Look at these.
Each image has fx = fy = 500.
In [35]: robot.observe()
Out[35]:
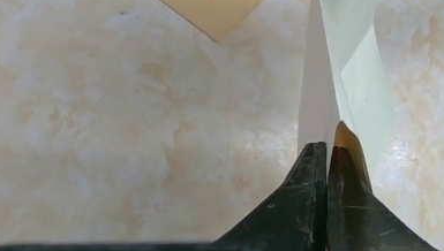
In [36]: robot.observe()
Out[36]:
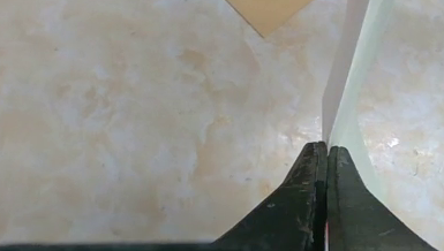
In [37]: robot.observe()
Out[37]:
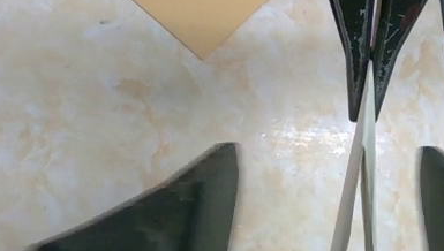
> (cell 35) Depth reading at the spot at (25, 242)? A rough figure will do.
36 centimetres.
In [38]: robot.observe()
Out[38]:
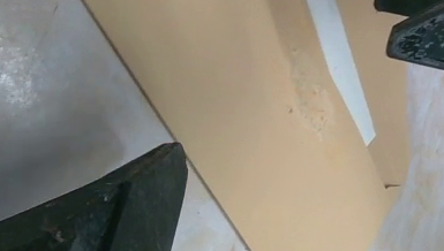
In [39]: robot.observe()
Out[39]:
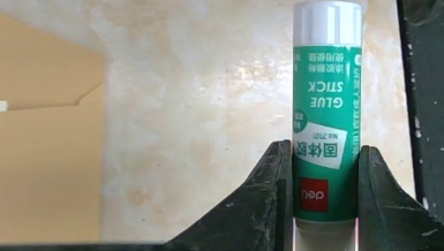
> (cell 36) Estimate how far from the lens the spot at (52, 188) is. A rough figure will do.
36 centimetres.
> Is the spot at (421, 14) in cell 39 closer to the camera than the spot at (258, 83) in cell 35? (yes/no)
Yes.
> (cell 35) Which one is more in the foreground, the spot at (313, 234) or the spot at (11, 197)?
The spot at (313, 234).
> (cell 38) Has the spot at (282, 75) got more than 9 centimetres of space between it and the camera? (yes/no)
Yes.
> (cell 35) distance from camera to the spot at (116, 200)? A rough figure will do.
37 centimetres.
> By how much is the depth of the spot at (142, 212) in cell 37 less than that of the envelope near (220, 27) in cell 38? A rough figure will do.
9 centimetres.
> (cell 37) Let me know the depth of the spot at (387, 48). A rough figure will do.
18 centimetres.
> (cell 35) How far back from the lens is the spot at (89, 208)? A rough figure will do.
37 centimetres.
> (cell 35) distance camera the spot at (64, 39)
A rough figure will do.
41 centimetres.
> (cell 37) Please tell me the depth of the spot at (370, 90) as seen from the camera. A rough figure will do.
19 centimetres.
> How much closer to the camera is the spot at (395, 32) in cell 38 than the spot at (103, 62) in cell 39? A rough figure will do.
17 centimetres.
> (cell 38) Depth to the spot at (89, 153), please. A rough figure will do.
16 centimetres.
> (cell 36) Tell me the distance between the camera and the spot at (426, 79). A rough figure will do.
40 centimetres.
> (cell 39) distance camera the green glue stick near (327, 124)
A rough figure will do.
13 centimetres.
